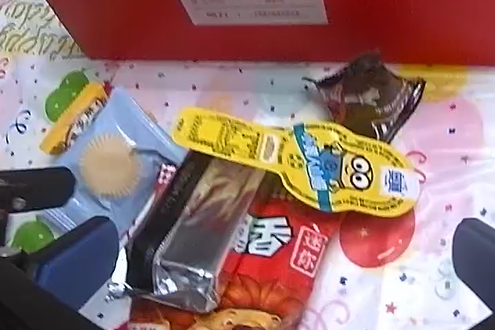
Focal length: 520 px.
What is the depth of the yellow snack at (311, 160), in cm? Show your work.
True span ≈ 12.1 cm
Edge pixels: (183, 109), (415, 202)
Span in the image = √((415 − 183)² + (202 − 109)²) = 250 px
Depth = focal length × true span / span in the image = 520 × 12.1 / 250 = 25.2 cm
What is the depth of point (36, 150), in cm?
32.0
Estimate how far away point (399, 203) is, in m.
0.243
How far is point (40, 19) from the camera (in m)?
0.400
